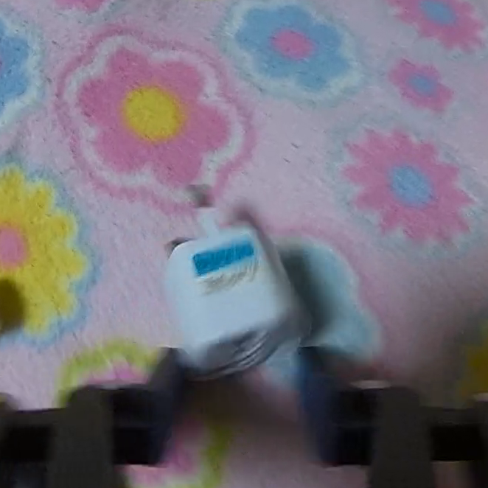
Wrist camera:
The white adapter: how wide? About 3.2 centimetres.
